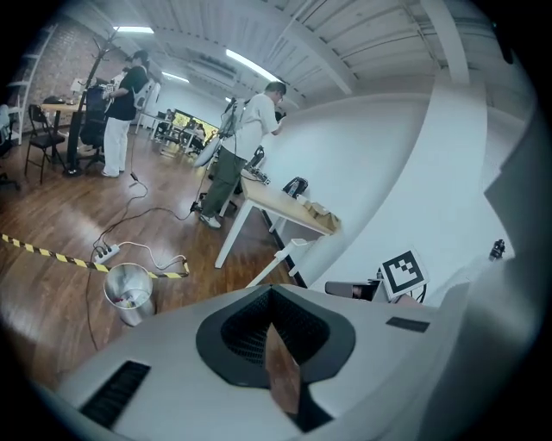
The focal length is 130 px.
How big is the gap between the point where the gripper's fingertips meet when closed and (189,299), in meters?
0.99

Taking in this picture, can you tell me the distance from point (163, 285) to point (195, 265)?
315mm

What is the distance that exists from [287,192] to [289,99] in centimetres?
280.1

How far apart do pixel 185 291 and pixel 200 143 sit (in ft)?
15.47

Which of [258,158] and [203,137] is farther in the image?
[203,137]

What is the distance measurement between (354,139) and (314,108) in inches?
71.93

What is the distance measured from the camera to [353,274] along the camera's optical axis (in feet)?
2.69

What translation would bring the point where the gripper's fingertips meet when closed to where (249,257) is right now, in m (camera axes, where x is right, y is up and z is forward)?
(-0.263, -0.432, 1.337)

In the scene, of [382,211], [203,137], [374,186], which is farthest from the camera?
[203,137]

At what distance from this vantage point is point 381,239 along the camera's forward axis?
731mm

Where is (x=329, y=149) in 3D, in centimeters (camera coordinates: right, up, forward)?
(86.8, 99.8, 172.8)

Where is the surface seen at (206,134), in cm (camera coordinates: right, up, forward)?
(-242.8, 303.4, 409.2)

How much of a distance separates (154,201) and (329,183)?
2190 millimetres

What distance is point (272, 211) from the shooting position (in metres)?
0.95

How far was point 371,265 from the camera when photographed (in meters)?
0.74

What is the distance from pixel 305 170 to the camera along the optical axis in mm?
2064

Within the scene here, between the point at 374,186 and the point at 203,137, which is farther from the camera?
the point at 203,137

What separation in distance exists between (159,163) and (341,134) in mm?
3391

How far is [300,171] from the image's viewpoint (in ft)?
7.14

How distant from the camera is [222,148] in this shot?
111.3cm

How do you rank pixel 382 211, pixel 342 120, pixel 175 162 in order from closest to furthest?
pixel 382 211
pixel 342 120
pixel 175 162

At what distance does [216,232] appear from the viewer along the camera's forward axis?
4.935 ft

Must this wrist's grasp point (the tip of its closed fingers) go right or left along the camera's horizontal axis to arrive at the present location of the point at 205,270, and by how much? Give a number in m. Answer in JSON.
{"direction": "left", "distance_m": 0.571}

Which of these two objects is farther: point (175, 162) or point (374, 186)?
point (175, 162)

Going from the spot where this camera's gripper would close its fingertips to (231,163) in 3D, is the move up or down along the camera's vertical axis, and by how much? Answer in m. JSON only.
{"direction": "up", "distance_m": 0.550}

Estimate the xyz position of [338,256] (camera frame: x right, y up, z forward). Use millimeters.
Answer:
(666, -404, 1187)

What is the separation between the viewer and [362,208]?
1121 mm
